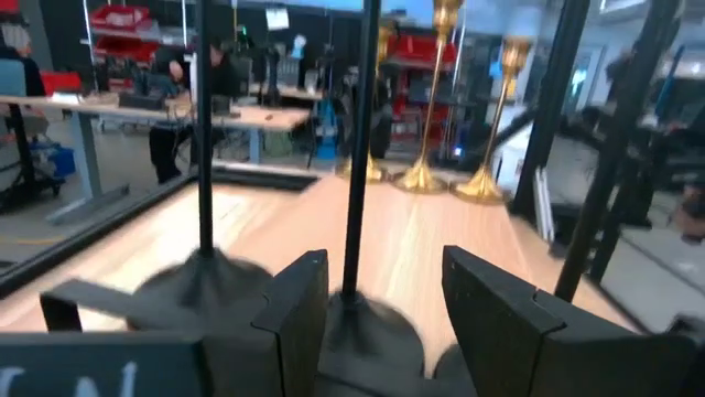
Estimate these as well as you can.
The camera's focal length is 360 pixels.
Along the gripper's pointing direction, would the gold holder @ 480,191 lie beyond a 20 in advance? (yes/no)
no
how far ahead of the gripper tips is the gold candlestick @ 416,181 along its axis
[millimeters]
The gold candlestick @ 416,181: 289 mm.
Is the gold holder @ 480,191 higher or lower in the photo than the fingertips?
In the photo, the gold holder @ 480,191 appears higher than the fingertips.
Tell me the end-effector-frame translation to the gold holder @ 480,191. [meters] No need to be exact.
Go 0.12 m right, 0.06 m down and 0.27 m forward.
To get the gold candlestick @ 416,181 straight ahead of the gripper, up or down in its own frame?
You'd move down.
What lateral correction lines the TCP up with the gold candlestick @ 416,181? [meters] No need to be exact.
Estimate: 0.06 m right.
